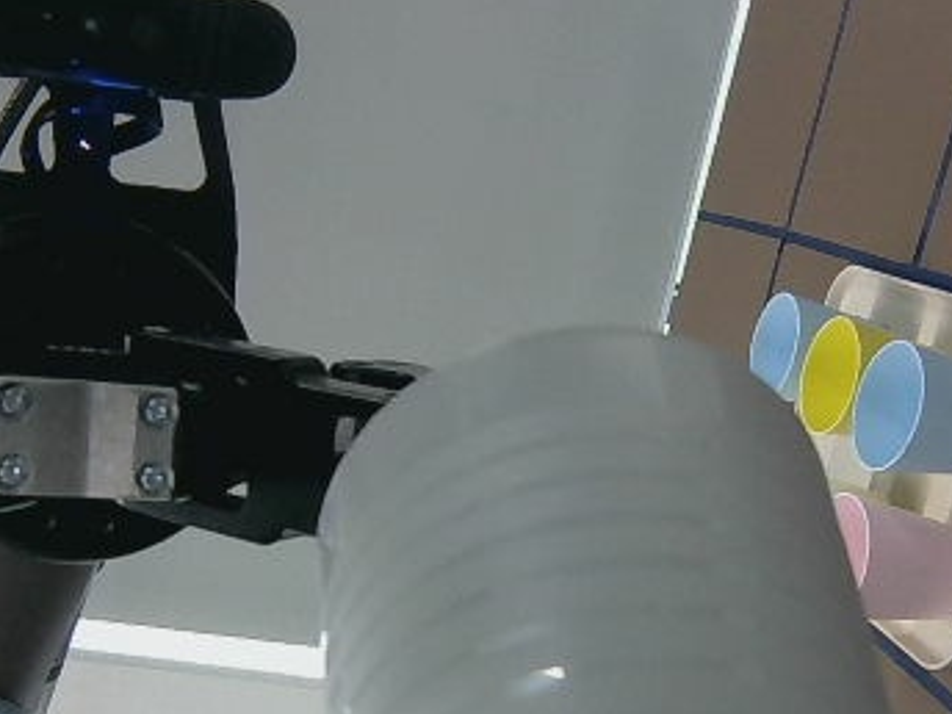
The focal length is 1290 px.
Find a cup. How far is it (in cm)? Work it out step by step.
Pixel: (936, 416)
Endpoints: (941, 471), (949, 357)
Span in the image = sqrt((949 - 941)^2 + (471 - 357)^2) = 114 px
Physical span: about 6.4 cm
Depth = focal length * physical span / span in the image = 1290 * 6.4 / 114 = 72.4 cm
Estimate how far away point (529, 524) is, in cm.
12.8
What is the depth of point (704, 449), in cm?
13.3
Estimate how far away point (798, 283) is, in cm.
108.6
